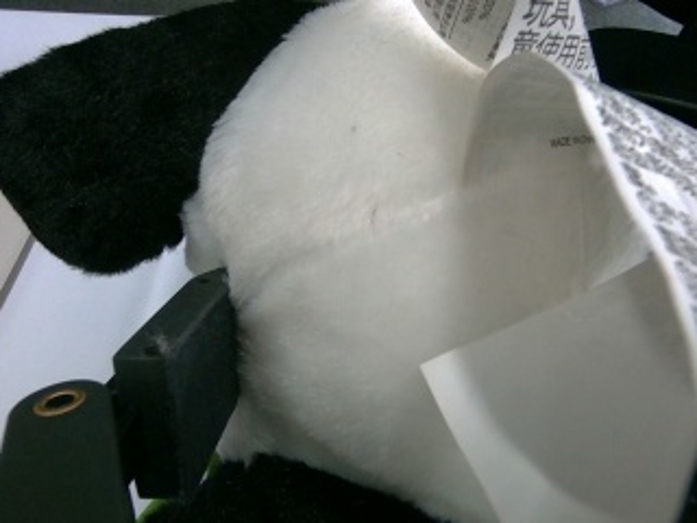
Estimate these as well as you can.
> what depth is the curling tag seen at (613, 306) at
2.6 inches
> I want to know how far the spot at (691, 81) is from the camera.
13.0 inches
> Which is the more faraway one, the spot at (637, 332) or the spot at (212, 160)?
the spot at (212, 160)
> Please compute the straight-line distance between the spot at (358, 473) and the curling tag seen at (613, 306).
2.0 inches
